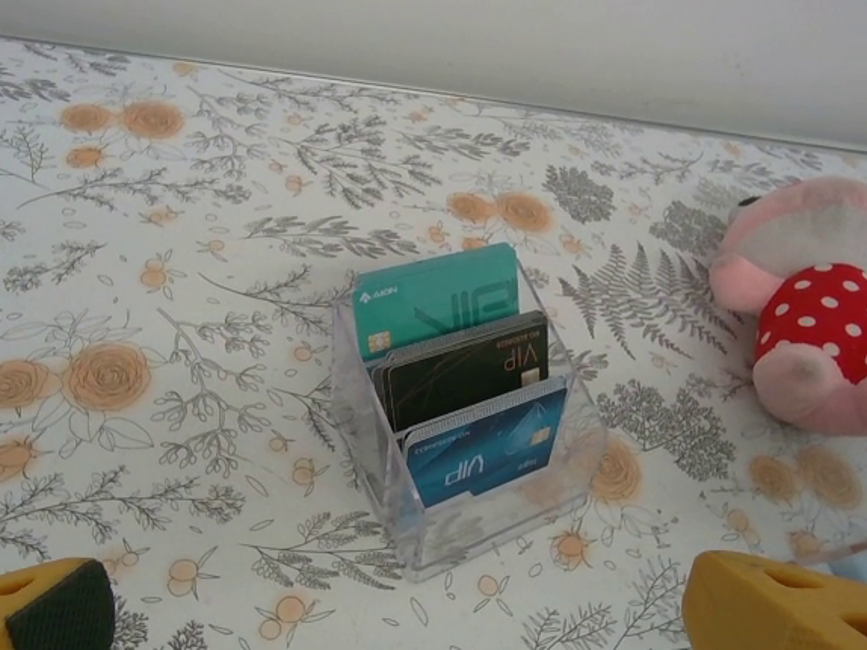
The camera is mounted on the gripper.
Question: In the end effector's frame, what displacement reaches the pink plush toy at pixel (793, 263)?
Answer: 25.3 cm right, 3.1 cm down, 29.5 cm forward

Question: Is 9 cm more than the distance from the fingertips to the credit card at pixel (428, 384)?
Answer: no

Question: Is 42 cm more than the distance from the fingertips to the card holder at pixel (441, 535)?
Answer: yes

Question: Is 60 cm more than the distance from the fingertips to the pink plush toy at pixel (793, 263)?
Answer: yes

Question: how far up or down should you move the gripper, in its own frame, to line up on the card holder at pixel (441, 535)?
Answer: 11.4 cm down

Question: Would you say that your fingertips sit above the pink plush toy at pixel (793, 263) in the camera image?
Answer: no

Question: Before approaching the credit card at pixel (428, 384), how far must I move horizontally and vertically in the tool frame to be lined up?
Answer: 1.6 cm right, 5.0 cm down

